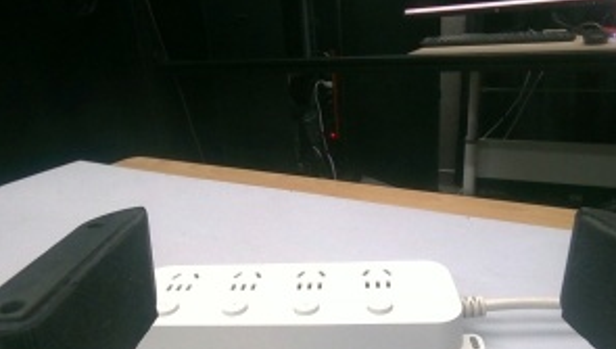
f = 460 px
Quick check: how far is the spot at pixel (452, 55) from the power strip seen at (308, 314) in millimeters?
I'd say 991 millimeters.
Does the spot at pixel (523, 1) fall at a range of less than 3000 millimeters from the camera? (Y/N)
Y
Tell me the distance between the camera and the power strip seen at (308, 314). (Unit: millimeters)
It's about 250 millimeters away.
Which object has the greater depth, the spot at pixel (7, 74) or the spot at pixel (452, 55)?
The spot at pixel (452, 55) is deeper.
